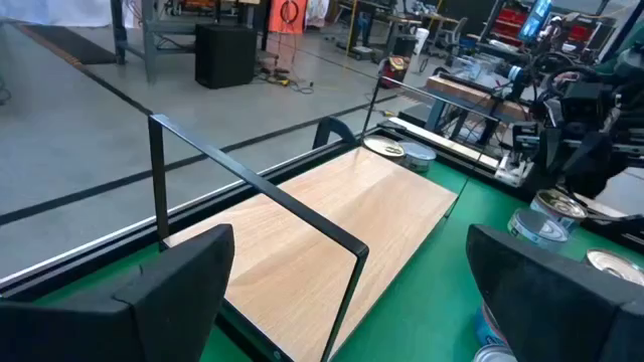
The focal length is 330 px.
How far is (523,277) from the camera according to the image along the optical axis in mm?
80

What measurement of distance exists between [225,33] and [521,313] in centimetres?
347.0

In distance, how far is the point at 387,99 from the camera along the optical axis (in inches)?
147.09

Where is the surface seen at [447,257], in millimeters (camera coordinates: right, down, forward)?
(175, 104, 463)

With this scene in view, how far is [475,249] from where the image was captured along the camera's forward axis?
0.10m

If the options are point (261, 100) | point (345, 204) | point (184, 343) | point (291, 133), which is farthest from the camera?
point (261, 100)

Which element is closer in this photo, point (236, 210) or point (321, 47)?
point (236, 210)

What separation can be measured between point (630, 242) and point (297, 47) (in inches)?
197.48

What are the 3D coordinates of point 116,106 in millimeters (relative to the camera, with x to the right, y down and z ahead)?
(-1636, -618, 2537)

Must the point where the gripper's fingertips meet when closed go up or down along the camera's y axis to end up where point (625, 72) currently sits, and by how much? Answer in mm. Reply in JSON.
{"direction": "up", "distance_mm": 174}

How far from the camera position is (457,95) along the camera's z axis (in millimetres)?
1529

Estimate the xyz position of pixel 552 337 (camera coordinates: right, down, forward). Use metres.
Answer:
(0.051, 0.034, 0.072)

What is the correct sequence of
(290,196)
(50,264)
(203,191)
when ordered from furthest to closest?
(203,191) > (50,264) > (290,196)

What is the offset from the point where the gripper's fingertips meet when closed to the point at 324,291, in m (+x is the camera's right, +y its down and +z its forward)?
(-0.010, 0.085, 0.209)

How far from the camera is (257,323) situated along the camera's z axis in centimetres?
27.8

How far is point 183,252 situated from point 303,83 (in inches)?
159.19

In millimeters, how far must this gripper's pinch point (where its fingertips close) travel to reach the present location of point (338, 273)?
244

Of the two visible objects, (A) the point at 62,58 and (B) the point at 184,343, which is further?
(A) the point at 62,58

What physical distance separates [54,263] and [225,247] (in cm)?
32.4

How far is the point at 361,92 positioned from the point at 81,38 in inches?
128.89

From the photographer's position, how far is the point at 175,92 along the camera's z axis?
9.809 ft

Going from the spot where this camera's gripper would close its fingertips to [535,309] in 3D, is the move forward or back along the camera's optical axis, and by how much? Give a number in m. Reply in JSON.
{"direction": "back", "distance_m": 0.032}

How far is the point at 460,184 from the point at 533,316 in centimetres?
63.4

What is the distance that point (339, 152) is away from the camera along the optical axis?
0.66 meters

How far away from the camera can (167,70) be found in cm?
341.8

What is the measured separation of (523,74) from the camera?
1.41m

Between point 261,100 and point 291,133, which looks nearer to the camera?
point 291,133
